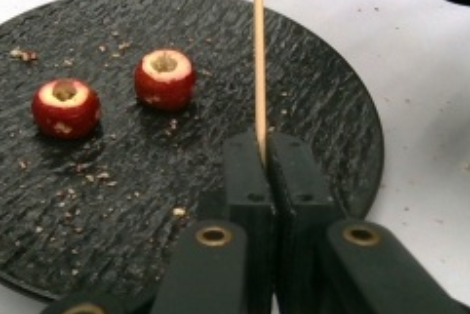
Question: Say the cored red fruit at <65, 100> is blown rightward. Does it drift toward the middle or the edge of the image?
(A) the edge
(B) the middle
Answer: (B) the middle

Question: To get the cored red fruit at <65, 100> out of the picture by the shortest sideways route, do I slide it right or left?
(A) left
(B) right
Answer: (A) left

